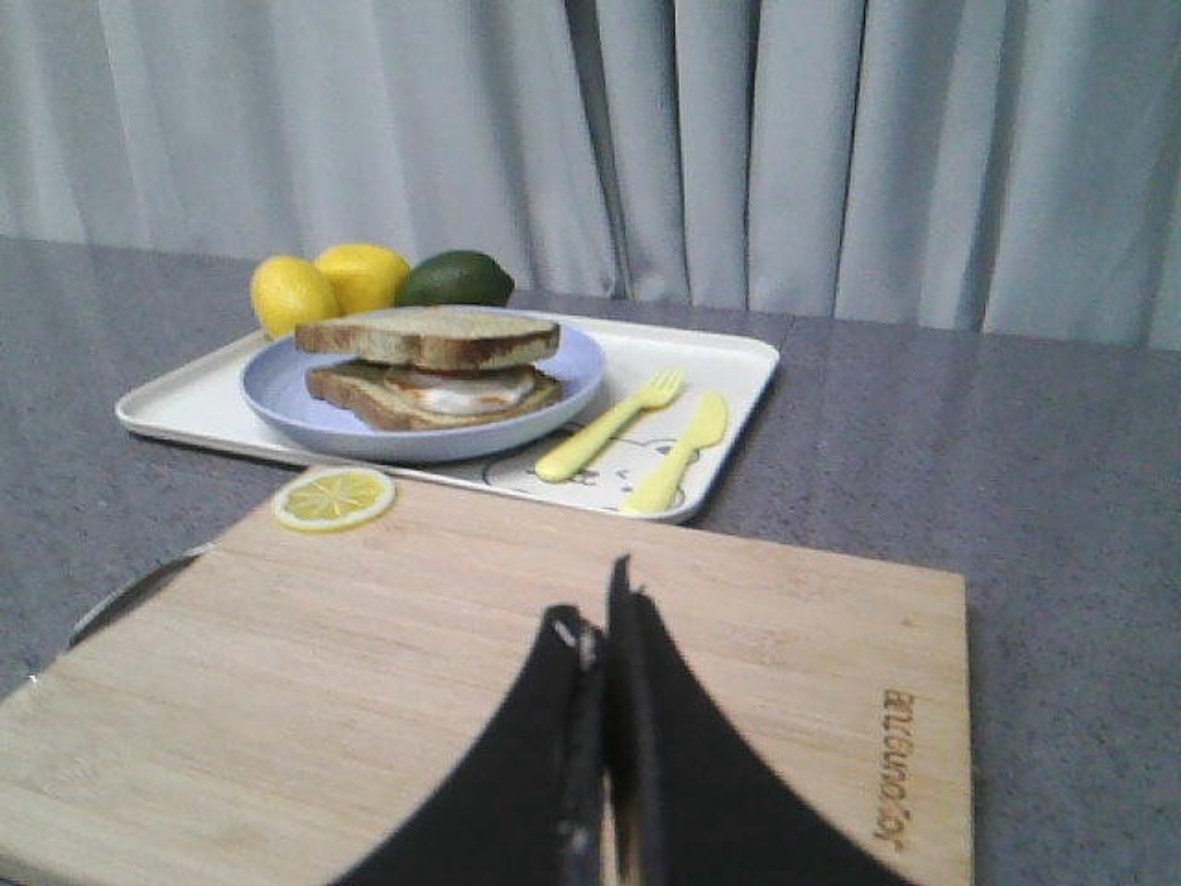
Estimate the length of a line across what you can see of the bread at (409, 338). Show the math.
Actual size: about 16.3 cm
Opposite edges: (296, 338), (558, 338)
Size in pixels = 558 - 296 = 262 px
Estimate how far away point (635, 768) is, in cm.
7.8
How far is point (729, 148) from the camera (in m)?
0.708
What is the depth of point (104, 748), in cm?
30.8
